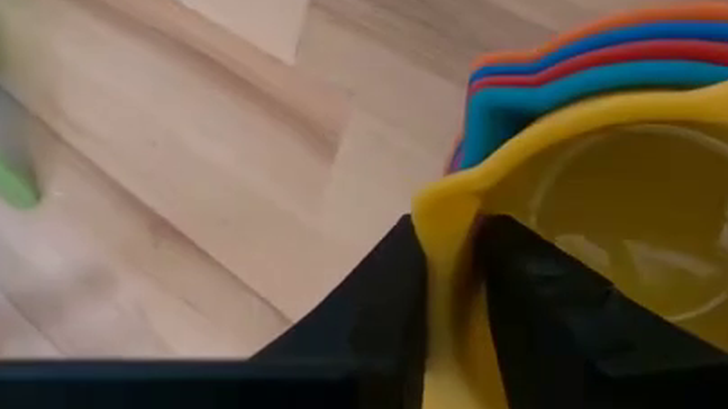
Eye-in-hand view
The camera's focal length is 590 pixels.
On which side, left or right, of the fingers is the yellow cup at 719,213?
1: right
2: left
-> 1
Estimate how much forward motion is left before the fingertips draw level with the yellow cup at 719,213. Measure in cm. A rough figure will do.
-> 1 cm.
